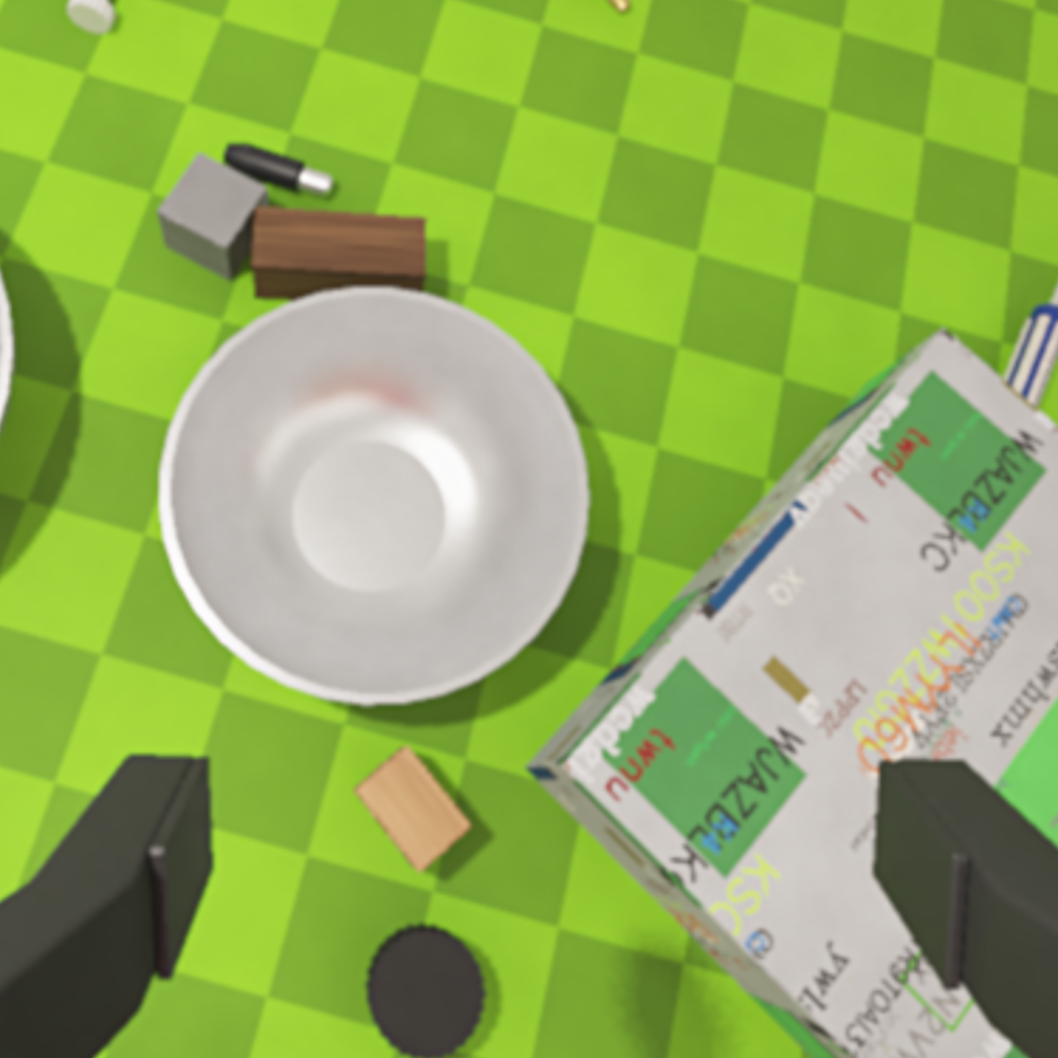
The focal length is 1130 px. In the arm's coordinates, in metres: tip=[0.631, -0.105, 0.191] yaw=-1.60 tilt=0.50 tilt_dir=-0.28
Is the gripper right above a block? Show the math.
Block: pixel (410, 808)
Where the gripper would land: (390, 797)
Offset right in the picture ≈ 0.007 m
Offset up in the picture ≈ -0.004 m
Picture right, in the arm's axes = (cos(yaw), sin(yaw)) = (cos(-1.60), sin(-1.60)) = (-0.029, -1.000)
Picture up, in the arm's axes = (-sin(yaw), cos(yaw)) = (1.000, -0.029)
Move = offset right × picture right + offset up × picture up = 0.007 × (-0.029, -1.000) + (-0.004) × (1.000, -0.029) = (-0.004, -0.007) m
Goal = tip + move = (0.631, -0.105) + (-0.004, -0.007) = (0.627, -0.112) m
Distance to move = √((-0.004)² + (-0.007)²) = 0.008 m
Lined up (within 0.02 m)? 0.008 < 0.02, so yes
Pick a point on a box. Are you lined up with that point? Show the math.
Box: pixel (918, 647)
Where the gripper would land: (390, 797)
Offset right in the picture ≈ 0.179 m
Offset up in the picture ≈ 0.050 m
Picture right, in the arm's axes = (cos(yaw), sin(yaw)) = (cos(-1.60), sin(-1.60)) = (-0.029, -1.000)
Picture up, in the arm's axes = (-sin(yaw), cos(yaw)) = (1.000, -0.029)
Move = offset right × picture right + offset up × picture up = 0.179 × (-0.029, -1.000) + 0.050 × (1.000, -0.029) = (0.045, -0.180) m
Goal = tip + move = (0.631, -0.105) + (0.045, -0.180) = (0.676, -0.285) m
Distance to move = √(0.045² + (-0.180)²) = 0.186 m
Lined up (within 0.02 m)? 0.186 ≥ 0.02, so no
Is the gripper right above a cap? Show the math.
Cap: pixel (424, 991)
Where the gripper would land: (390, 797)
Offset right in the picture ≈ 0.014 m
Offset up in the picture ≈ -0.061 m
Picture right, in the arm's axes = (cos(yaw), sin(yaw)) = (cos(-1.60), sin(-1.60)) = (-0.029, -1.000)
Picture up, in the arm's axes = (-sin(yaw), cos(yaw)) = (1.000, -0.029)
Move = offset right × picture right + offset up × picture up = 0.014 × (-0.029, -1.000) + (-0.061) × (1.000, -0.029) = (-0.061, -0.012) m
Goal = tip + move = (0.631, -0.105) + (-0.061, -0.012) = (0.570, -0.117) m
Distance to move = √((-0.061)² + (-0.012)²) = 0.062 m
Lined up (within 0.02 m)? 0.062 ≥ 0.02, so no
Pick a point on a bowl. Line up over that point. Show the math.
Bowl: pixel (373, 495)
Where the gripper would land: (390, 797)
Offset right in the picture ≈ -0.006 m
Offset up in the picture ≈ 0.113 m
Picture right, in the arm's axes = (cos(yaw), sin(yaw)) = (cos(-1.60), sin(-1.60)) = (-0.029, -1.000)
Picture up, in the arm's axes = (-sin(yaw), cos(yaw)) = (1.000, -0.029)
Move = offset right × picture right + offset up × picture up = -0.006 × (-0.029, -1.000) + 0.113 × (1.000, -0.029) = (0.113, 0.003) m
Goal = tip + move = (0.631, -0.105) + (0.113, 0.003) = (0.744, -0.102) m
Distance to move = √(0.113² + 0.003²) = 0.113 m
Lined up before moving (within 0.02 m)? 0.113 ≥ 0.02, so no
